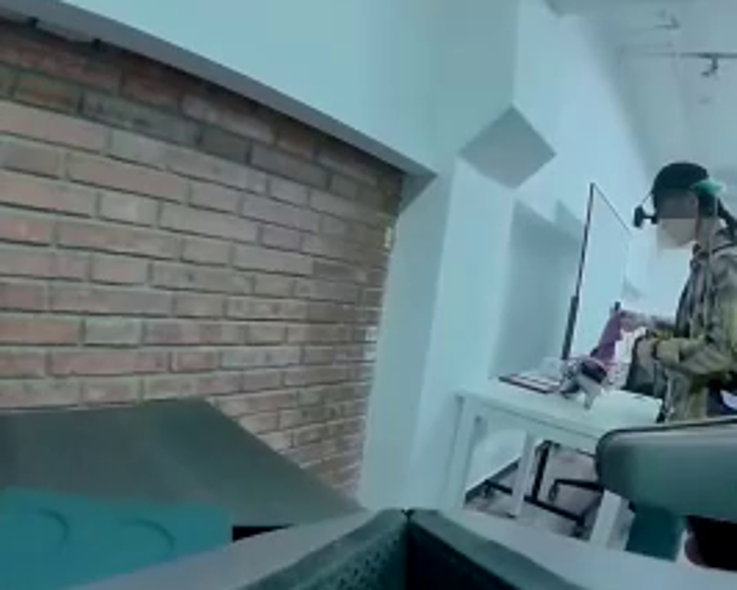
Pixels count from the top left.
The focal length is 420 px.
Q: Distance of the surface at (x=583, y=319) from the lens? Give it in cm. Return JSON.
A: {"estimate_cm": 196.0}
Q: Distance of the surface at (x=275, y=350) from the lens? Give it in cm. Return JSON.
A: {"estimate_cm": 104.5}
Q: Distance of the teal box at (x=81, y=541) from the lens? Give it in cm. Return JSON.
A: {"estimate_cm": 30.0}
Q: Distance of the surface at (x=325, y=386) from the lens? Give it in cm. Return JSON.
A: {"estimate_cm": 118.4}
Q: Distance of the surface at (x=472, y=209) from the lens? Give it in cm. Return JSON.
A: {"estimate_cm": 128.1}
Q: Distance of the surface at (x=42, y=555) from the lens? Give it in cm. Return JSON.
A: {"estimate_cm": 27.0}
Q: What's the distance from my viewpoint to the surface at (x=76, y=67)? Give it in cm. Return JSON.
A: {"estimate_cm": 62.6}
Q: the camera and the surface at (x=585, y=486) more than 100cm apart? Return JSON.
A: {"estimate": true}
